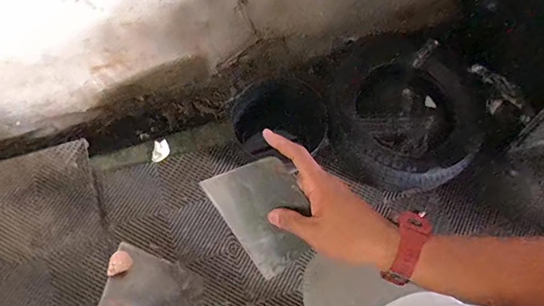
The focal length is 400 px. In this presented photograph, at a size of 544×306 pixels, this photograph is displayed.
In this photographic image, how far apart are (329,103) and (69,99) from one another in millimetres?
991

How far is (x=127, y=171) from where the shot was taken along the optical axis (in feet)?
5.060

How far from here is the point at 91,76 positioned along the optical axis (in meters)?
1.439

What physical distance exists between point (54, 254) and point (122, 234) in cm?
24.7

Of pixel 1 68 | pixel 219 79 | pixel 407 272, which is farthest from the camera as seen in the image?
pixel 219 79

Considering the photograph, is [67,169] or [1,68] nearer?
[1,68]

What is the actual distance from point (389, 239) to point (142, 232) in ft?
4.061

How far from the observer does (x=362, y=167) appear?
154.1 centimetres

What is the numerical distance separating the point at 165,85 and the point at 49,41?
480 millimetres

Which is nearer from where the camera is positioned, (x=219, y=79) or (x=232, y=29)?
(x=232, y=29)

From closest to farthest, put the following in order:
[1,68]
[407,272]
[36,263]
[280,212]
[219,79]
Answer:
[407,272] → [280,212] → [1,68] → [36,263] → [219,79]

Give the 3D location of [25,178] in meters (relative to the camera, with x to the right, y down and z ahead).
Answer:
(-0.906, 0.093, 1.487)

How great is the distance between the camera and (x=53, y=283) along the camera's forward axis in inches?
56.39

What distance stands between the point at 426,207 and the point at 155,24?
1.154m

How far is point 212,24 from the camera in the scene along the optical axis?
4.694 feet

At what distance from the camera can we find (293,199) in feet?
1.530

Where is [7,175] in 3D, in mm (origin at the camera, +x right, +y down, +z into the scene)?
(-970, 81, 1479)

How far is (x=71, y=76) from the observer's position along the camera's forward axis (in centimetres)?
140.5

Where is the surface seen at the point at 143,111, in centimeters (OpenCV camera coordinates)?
(-55.9, -18.2, 176.0)

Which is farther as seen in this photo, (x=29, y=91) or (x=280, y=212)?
(x=29, y=91)

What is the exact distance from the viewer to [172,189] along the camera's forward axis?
60.29 inches

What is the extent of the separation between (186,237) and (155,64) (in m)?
0.666

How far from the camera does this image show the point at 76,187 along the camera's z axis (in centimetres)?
150.0
